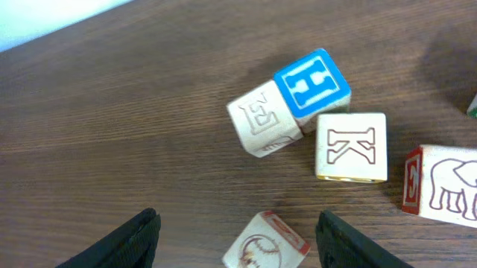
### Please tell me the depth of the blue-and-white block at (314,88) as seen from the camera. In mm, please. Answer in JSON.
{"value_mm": 125}

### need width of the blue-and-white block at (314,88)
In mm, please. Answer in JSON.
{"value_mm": 31}

